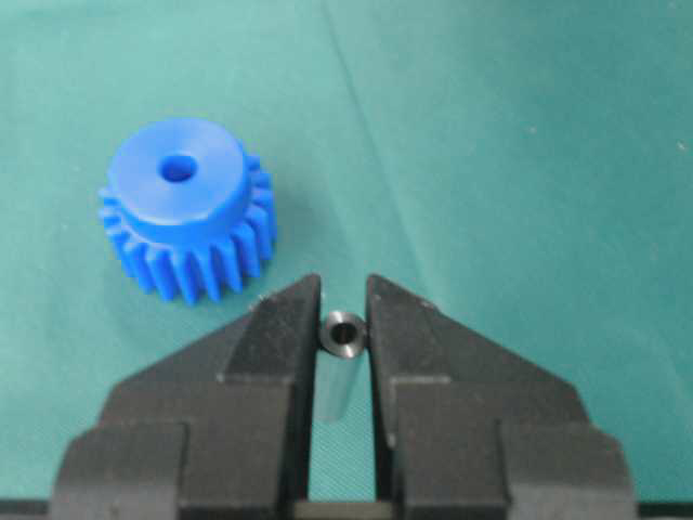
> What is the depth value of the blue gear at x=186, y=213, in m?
Roughly 0.243 metres.
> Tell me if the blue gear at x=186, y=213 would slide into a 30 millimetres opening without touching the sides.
nope
